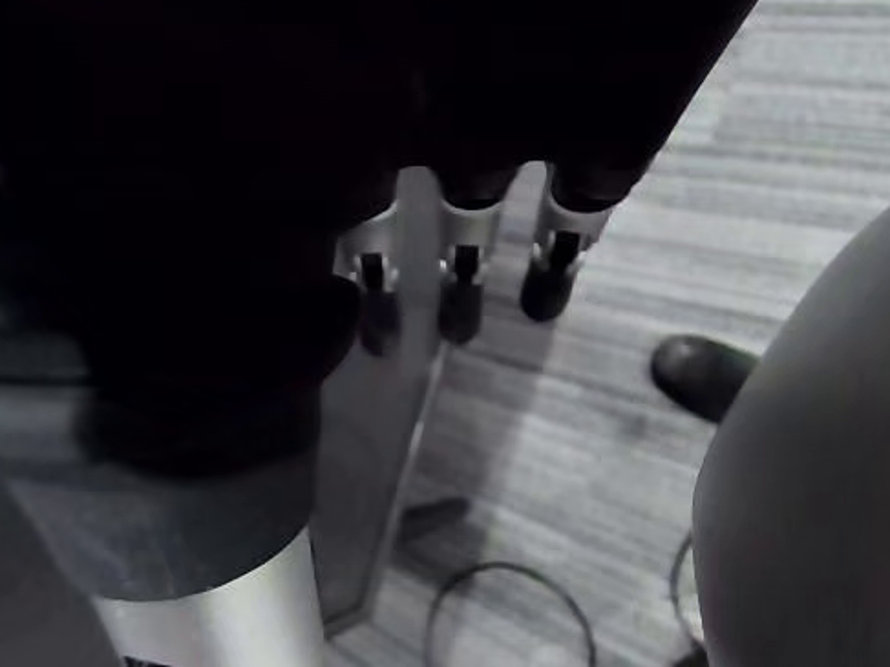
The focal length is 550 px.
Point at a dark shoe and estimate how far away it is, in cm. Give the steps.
Location: (697, 371)
Edges: (678, 402), (715, 339)
Size in pixels = √((715 − 678)² + (402 − 339)²) = 73 px
True size ≈ 7.0 cm
Depth = focal length × true size ÷ size in pixels = 550 × 7.0 ÷ 73 = 52.7 cm
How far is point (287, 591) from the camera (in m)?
0.160
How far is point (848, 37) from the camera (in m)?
0.488
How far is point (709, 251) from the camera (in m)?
0.540
